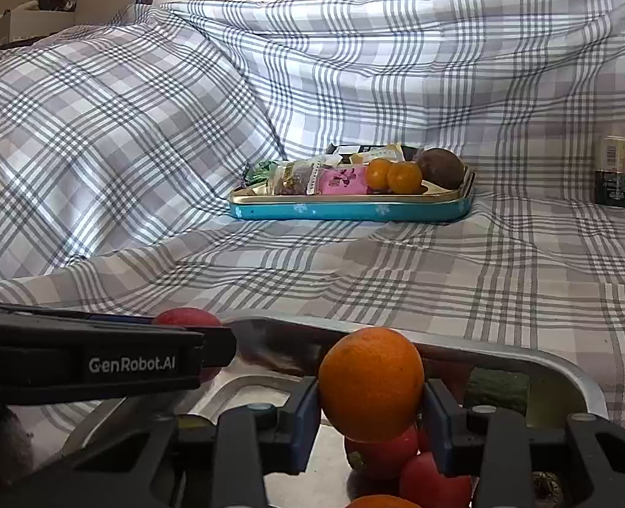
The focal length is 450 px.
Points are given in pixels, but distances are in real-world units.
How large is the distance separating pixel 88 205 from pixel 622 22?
716mm

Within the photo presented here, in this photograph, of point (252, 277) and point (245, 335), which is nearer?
point (245, 335)

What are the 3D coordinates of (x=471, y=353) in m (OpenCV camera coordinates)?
(0.090, 0.056, 0.245)

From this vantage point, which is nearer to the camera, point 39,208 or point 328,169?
point 39,208

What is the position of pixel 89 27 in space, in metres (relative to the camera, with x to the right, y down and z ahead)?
(-0.428, -0.421, 0.705)

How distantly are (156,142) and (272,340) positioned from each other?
399 mm

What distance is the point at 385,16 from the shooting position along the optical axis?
60.0cm

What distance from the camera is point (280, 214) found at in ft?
1.783

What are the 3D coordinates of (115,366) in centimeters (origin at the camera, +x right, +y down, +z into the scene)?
(-5.4, 2.9, 11.4)

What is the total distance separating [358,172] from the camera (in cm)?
54.6

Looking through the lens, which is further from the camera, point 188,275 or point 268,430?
point 188,275

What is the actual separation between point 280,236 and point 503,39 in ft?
1.372

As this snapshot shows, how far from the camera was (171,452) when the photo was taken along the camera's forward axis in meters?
0.079

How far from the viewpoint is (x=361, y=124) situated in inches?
26.91

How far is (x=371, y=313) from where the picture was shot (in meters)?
0.319

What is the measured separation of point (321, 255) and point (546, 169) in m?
0.374

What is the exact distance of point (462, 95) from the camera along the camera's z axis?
0.581 m

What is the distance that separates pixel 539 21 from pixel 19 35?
3.450 feet

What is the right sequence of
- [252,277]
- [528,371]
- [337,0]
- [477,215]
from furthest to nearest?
[337,0], [477,215], [252,277], [528,371]

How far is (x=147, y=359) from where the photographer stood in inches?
4.92

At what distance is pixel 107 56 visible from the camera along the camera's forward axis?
59.6 centimetres

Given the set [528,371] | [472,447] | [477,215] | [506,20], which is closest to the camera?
[472,447]

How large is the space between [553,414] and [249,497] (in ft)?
0.680
